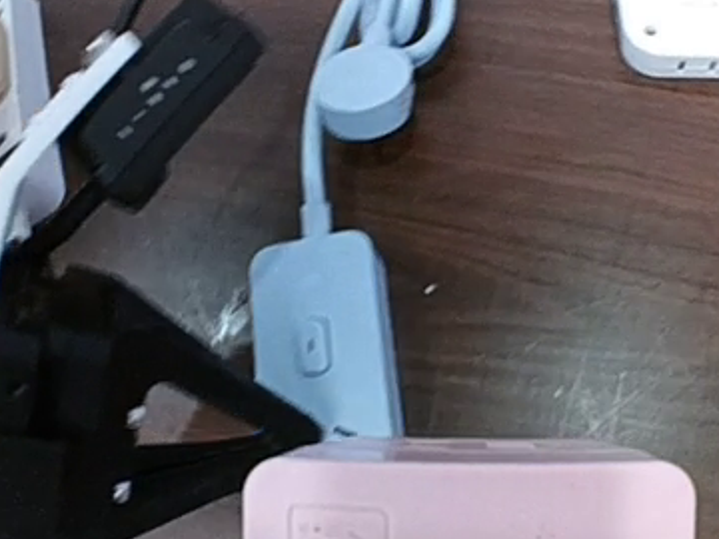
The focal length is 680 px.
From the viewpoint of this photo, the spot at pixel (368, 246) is 8.8 inches away.
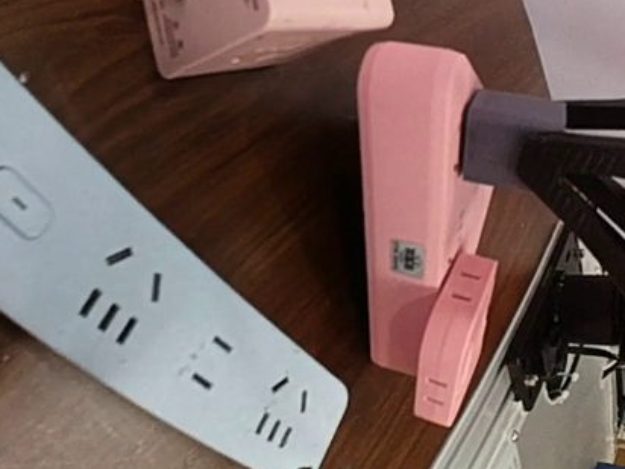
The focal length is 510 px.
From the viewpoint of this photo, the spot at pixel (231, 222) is 7.2 inches away.
